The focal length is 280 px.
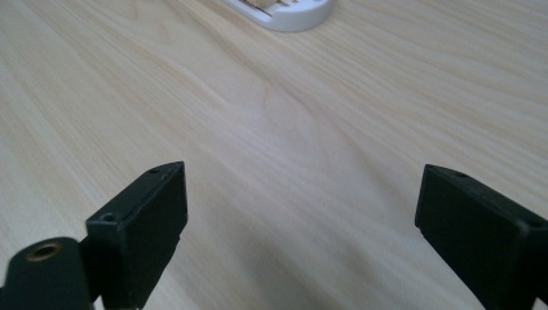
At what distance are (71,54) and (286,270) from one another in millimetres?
200

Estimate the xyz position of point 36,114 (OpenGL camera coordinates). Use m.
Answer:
(-0.142, 0.024, -0.167)

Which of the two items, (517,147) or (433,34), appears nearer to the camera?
(517,147)

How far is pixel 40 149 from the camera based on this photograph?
0.509ft

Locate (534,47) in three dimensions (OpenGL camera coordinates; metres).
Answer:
(0.183, 0.076, -0.197)

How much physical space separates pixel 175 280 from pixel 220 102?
0.101 metres

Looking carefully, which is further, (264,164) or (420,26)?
(420,26)

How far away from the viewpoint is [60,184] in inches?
5.71

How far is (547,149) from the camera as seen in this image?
0.156m

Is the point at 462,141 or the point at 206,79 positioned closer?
the point at 462,141

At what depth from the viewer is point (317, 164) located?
0.151 metres

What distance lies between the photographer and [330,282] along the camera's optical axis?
123 millimetres

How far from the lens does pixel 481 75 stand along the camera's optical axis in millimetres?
184

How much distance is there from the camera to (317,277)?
12.4cm

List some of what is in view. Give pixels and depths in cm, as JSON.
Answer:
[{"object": "dish", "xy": [294, 18], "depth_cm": 19.5}]

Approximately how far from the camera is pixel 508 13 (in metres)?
0.214

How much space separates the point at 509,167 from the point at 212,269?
16.3 centimetres

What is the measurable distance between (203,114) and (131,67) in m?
0.066
